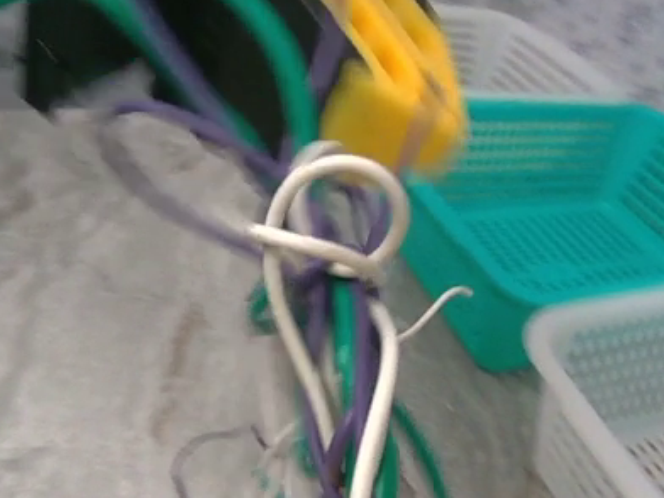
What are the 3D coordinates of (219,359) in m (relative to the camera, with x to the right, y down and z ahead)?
(-0.075, 0.075, 0.443)

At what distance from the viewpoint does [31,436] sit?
372 millimetres

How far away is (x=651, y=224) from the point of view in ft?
2.192

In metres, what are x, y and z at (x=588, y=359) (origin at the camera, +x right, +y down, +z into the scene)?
(0.158, 0.068, 0.397)

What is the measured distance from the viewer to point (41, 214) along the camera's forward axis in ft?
1.752

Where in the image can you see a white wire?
(378, 405)

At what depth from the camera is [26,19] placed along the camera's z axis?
15.7 centimetres

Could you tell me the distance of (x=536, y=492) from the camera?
15.76 inches

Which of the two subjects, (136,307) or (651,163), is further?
(651,163)

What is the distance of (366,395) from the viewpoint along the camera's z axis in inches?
3.03

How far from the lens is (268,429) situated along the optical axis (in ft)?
1.327

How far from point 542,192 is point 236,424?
42.3cm

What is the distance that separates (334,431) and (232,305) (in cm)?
41.6

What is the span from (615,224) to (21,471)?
23.14 inches

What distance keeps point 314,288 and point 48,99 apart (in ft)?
0.383

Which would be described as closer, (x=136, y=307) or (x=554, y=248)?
(x=136, y=307)

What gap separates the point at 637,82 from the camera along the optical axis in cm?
71.2

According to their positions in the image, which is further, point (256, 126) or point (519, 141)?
point (519, 141)
